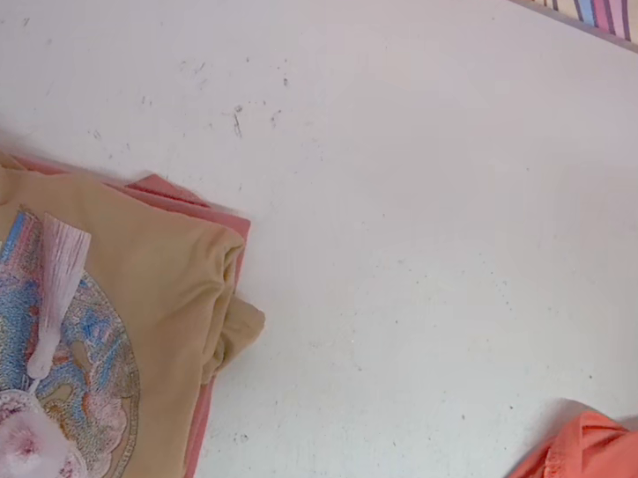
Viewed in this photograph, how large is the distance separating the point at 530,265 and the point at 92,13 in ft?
1.09

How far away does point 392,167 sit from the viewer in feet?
1.39

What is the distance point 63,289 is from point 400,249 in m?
0.21

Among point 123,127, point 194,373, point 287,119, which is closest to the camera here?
point 194,373

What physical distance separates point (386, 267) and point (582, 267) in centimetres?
15.8

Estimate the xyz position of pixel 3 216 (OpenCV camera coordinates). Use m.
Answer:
(-0.133, -0.007, 0.258)

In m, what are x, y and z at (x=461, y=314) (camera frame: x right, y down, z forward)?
(0.094, 0.048, 0.384)

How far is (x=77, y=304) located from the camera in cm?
27.2

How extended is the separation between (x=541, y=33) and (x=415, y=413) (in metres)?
0.36

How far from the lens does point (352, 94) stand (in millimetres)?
442

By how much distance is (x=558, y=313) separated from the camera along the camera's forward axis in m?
0.41

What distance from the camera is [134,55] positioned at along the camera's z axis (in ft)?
1.31

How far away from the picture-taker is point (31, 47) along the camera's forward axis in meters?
0.38

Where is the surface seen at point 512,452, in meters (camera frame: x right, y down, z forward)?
(0.120, 0.124, 0.350)

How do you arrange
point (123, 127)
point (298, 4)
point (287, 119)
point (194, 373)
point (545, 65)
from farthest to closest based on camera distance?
point (545, 65)
point (298, 4)
point (287, 119)
point (123, 127)
point (194, 373)

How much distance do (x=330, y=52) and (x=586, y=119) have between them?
22.6cm

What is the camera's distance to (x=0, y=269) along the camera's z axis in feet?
0.82

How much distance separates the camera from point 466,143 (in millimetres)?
455

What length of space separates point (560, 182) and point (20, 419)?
0.40 metres

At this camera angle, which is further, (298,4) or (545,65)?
(545,65)

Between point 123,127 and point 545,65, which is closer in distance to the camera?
point 123,127

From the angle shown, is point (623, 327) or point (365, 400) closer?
point (365, 400)

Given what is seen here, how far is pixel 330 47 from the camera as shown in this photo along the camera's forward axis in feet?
1.50
